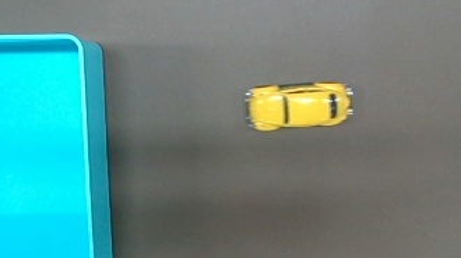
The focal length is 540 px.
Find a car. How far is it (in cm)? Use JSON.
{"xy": [301, 106], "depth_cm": 55.7}
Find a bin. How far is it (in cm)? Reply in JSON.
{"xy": [99, 181], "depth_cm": 55.7}
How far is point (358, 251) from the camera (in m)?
0.619
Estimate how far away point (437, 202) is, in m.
0.610
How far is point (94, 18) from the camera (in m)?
0.585
